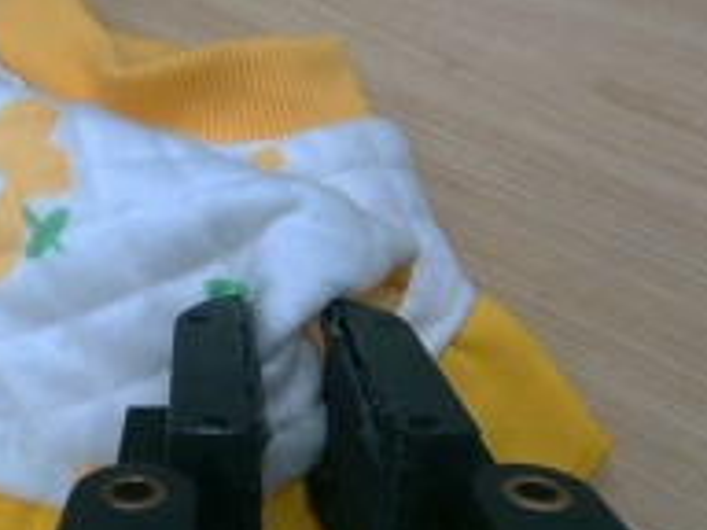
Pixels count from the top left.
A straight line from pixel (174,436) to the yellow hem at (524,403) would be 75 mm long.
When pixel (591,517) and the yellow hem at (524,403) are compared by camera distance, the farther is the yellow hem at (524,403).
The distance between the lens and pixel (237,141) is 156 mm.
